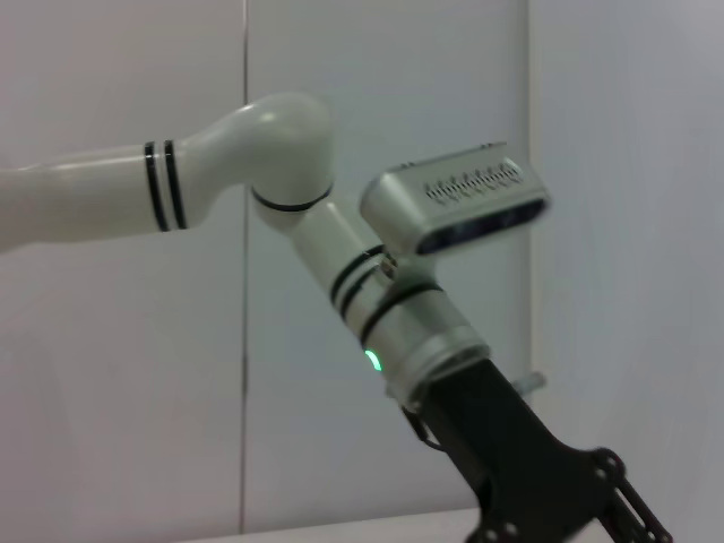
distance camera to the spot at pixel [136, 105]:
0.770 m
distance camera to the spot at pixel [664, 235]:
0.786 m
distance camera to the spot at pixel [622, 332]:
0.838 m
distance camera to the spot at pixel [312, 88]:
0.845 m
distance camera to the spot at pixel [43, 510]:
0.720 m
distance camera to the spot at pixel [450, 118]:
0.915 m
the spot at pixel [346, 465] range from camera:
0.852 m
spatial distance the spot at pixel [450, 118] to the spot at pixel [43, 510]:
0.667 m
